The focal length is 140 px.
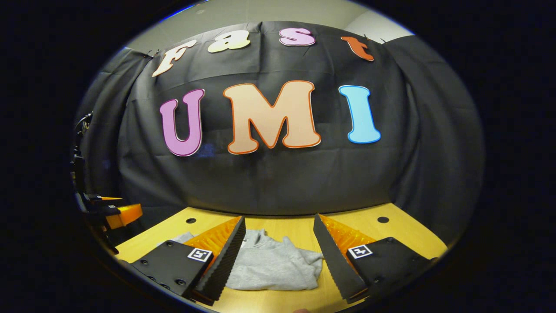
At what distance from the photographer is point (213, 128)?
19.42 inches

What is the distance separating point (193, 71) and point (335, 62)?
0.691 m

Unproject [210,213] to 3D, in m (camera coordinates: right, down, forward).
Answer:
(-0.343, 0.304, 0.588)

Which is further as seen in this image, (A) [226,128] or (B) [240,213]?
(B) [240,213]

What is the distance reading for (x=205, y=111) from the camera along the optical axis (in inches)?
18.84

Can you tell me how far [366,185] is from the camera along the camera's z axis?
1.557ft

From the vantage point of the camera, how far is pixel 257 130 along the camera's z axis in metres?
0.486

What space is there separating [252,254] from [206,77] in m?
0.788

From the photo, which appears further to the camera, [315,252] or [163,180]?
[163,180]

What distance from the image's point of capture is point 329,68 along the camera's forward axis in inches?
18.24

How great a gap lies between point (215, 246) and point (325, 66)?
2.353ft

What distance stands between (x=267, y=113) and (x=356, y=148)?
0.366 metres

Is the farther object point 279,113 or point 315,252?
point 279,113

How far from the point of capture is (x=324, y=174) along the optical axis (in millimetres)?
491

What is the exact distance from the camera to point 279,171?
508mm

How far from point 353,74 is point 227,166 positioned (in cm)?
74.4

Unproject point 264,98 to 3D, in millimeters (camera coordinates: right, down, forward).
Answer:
(-53, -259, 467)

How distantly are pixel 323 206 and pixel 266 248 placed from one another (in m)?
0.289

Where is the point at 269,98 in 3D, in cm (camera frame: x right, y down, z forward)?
(-3.3, -25.8, 47.0)

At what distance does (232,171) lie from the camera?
52.3cm

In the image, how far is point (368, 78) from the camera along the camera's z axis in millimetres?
464
